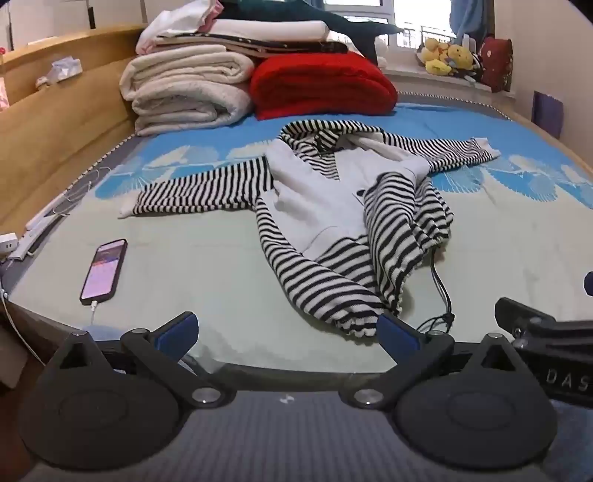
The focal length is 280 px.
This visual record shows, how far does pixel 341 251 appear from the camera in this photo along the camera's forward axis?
379 mm

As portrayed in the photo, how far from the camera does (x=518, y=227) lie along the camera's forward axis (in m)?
0.439

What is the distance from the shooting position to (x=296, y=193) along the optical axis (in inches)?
19.51

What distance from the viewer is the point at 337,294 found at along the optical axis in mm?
320

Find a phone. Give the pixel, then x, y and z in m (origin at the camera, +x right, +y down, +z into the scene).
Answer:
(104, 272), at (-0.344, 0.035, 0.433)

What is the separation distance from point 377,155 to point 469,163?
284 mm

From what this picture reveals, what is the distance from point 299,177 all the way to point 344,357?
0.348 m

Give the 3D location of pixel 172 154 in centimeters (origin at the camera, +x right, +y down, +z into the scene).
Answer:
(-41.4, -35.0, 87.2)

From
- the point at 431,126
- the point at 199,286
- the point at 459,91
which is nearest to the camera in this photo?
the point at 199,286

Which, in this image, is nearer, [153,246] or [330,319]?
[330,319]

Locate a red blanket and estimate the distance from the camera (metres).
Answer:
(322,85), 0.933 metres

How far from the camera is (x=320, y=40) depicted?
2.966 ft

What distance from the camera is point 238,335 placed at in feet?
1.132

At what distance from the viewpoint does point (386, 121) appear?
0.943 m

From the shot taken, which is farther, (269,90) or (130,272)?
(269,90)

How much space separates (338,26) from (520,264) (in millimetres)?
1183

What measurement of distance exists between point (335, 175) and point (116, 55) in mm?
1232

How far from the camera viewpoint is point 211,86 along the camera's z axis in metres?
0.949

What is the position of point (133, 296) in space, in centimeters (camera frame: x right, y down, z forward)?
(-26.0, 7.0, 40.6)
